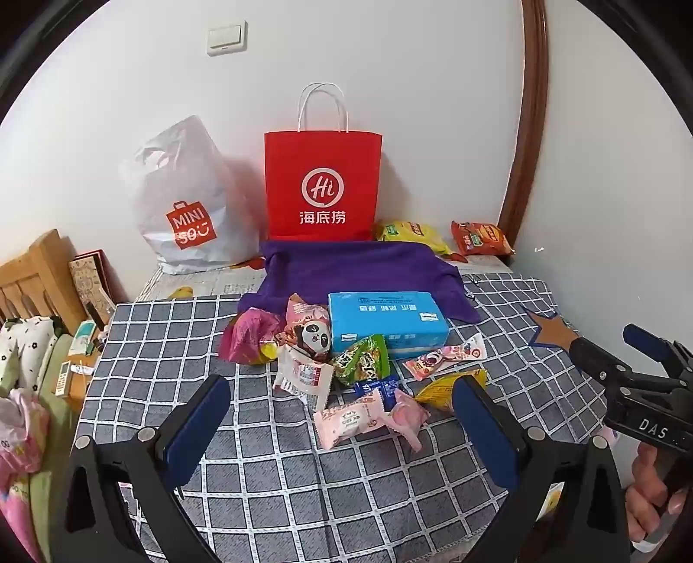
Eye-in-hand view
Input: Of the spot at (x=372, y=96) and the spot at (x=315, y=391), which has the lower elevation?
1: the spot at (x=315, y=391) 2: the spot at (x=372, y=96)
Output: 1
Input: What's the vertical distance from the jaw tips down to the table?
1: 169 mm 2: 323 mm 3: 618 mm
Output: 1
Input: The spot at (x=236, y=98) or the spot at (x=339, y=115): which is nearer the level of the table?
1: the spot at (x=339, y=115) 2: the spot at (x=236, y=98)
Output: 1
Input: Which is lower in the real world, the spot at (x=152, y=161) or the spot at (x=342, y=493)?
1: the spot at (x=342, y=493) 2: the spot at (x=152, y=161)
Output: 1
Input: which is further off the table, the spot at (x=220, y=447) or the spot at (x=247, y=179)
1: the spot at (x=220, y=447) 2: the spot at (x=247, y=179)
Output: 2
